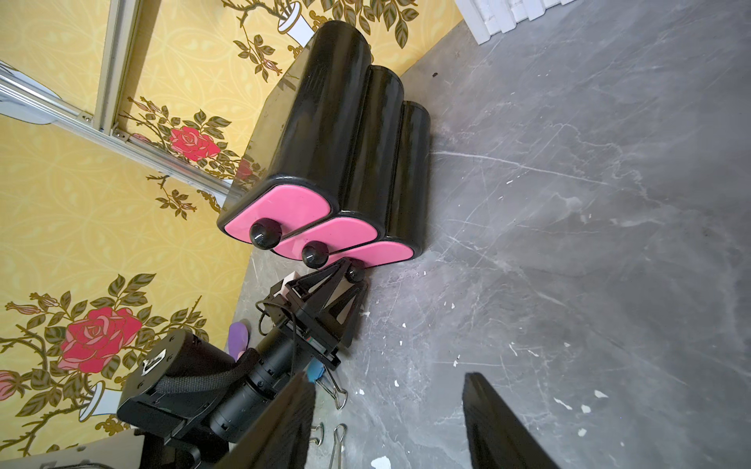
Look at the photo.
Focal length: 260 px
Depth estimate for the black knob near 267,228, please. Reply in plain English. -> 26.4 cm, roughly.
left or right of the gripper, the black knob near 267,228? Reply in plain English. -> Left for the black knob near 267,228.
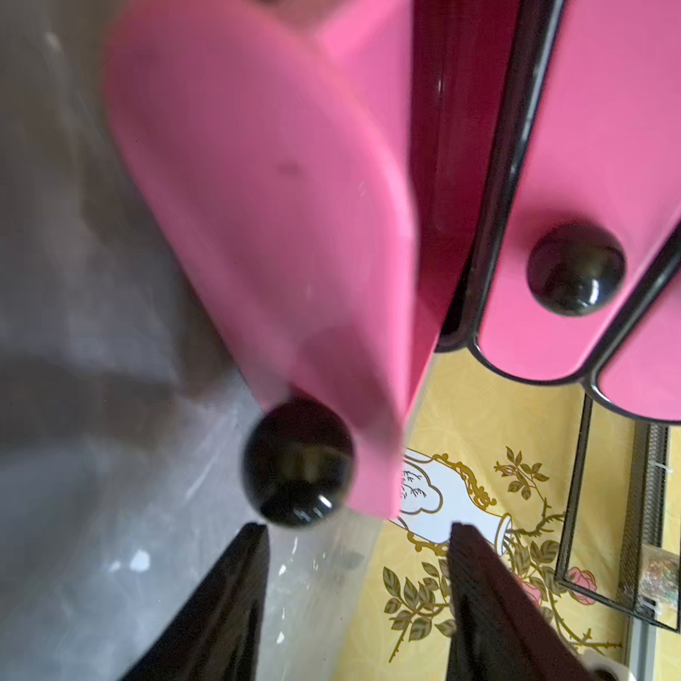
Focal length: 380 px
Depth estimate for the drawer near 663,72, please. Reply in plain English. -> 9.5 cm, roughly.
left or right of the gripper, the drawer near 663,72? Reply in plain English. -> Right for the drawer near 663,72.
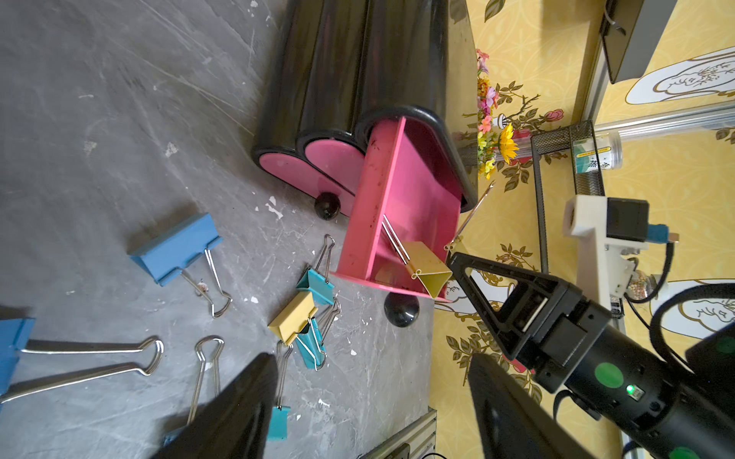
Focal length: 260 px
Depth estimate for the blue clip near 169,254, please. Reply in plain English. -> 17.6 cm, roughly.
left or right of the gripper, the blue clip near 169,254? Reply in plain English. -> Left for the blue clip near 169,254.
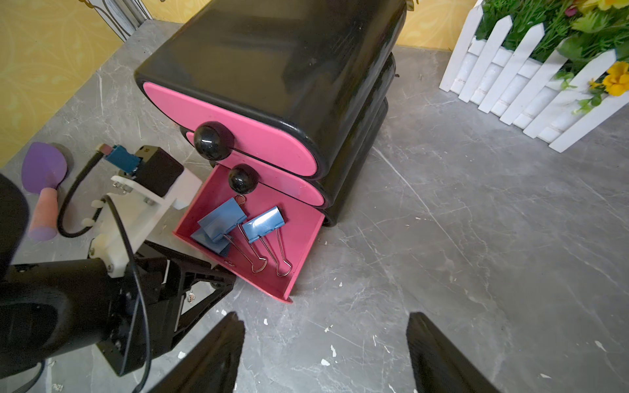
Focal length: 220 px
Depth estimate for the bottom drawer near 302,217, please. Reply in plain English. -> 30.3 cm, roughly.
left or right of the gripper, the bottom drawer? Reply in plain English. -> Left for the bottom drawer.
